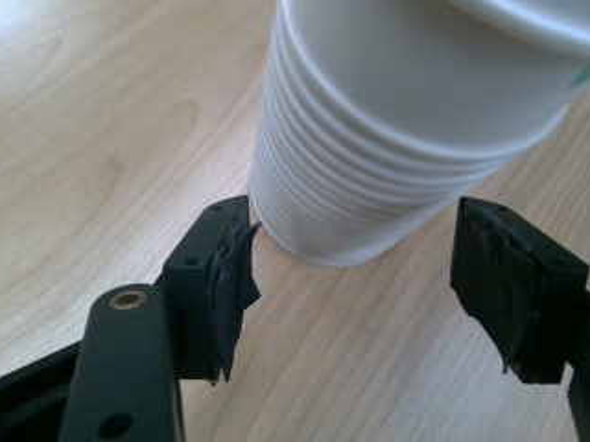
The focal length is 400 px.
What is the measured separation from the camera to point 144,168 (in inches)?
6.64

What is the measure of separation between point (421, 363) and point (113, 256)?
0.128 m

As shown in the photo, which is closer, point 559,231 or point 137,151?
point 137,151

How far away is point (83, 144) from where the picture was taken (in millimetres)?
168

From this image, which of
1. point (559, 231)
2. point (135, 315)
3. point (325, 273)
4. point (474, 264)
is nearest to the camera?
point (135, 315)

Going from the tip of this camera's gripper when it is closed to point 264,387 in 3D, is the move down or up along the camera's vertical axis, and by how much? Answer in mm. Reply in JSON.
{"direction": "down", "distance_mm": 54}

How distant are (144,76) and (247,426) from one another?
153 millimetres

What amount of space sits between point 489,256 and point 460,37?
0.173 feet

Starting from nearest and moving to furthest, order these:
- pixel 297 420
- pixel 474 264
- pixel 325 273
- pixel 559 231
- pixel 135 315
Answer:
pixel 135 315
pixel 474 264
pixel 297 420
pixel 325 273
pixel 559 231

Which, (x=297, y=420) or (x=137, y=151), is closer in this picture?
(x=297, y=420)

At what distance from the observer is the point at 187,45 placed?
193mm

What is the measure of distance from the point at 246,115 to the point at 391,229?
0.106m

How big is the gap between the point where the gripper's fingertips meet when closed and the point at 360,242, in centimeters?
1.0

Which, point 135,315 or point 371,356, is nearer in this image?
point 135,315

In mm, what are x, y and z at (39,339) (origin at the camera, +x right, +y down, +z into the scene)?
(-88, 41, 141)

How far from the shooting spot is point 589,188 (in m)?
0.205

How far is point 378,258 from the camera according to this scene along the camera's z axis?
171 mm

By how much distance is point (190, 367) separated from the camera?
0.076m

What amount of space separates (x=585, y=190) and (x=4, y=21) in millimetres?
292

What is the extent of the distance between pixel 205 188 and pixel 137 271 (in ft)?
0.140

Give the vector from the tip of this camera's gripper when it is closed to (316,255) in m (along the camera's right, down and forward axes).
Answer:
(-0.007, 0.005, 0.040)

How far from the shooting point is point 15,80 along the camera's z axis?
0.173m

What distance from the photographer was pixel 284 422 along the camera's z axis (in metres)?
0.144

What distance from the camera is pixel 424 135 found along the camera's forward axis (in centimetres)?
6.7

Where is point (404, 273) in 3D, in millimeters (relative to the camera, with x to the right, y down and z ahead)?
(48, 23, 171)

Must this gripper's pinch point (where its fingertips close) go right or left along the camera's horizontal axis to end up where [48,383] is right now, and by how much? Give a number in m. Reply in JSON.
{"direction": "left", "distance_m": 0.053}

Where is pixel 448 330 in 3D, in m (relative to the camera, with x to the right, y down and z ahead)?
(0.065, 0.046, 0.166)
